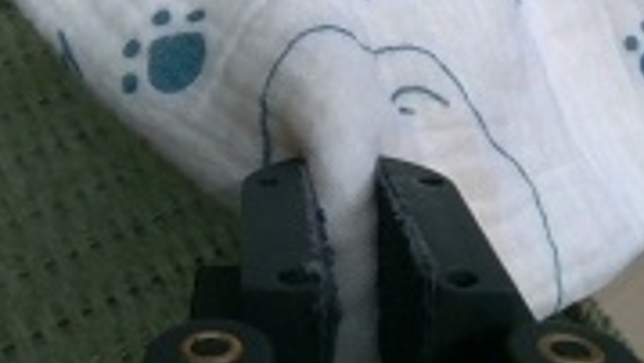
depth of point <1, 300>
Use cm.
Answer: It's about 28.9 cm away.
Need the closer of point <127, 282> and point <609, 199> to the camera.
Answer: I'd say point <609, 199>.
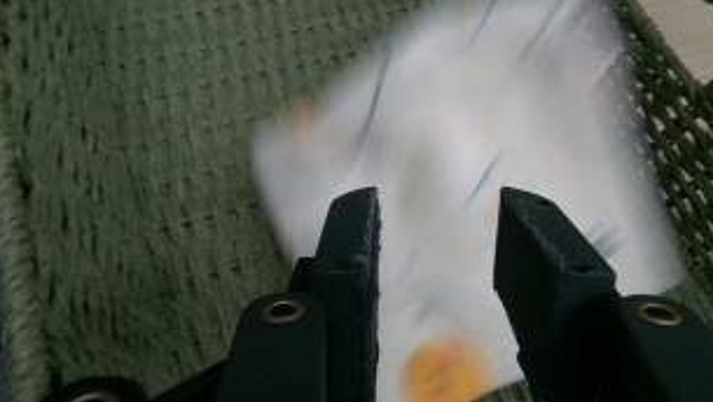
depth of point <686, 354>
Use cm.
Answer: It's about 5.9 cm away.
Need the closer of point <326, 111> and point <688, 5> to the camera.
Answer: I'd say point <326, 111>.
